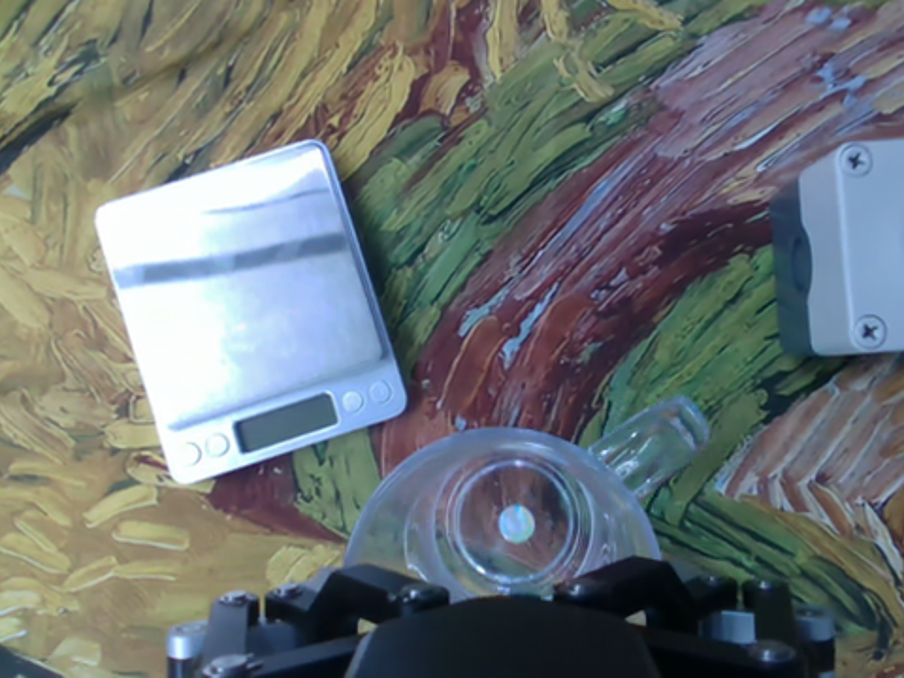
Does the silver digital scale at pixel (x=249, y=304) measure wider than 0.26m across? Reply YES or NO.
NO
